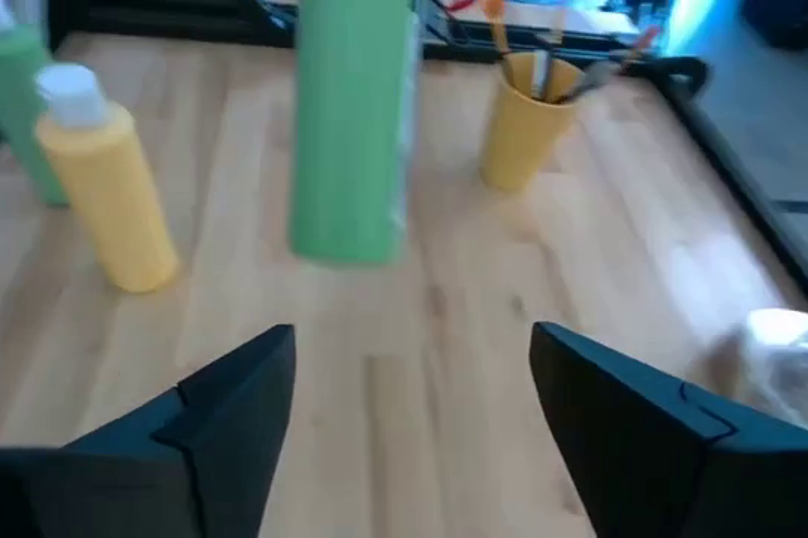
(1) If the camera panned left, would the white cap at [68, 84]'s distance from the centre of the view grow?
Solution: no
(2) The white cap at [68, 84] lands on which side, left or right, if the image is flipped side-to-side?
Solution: right
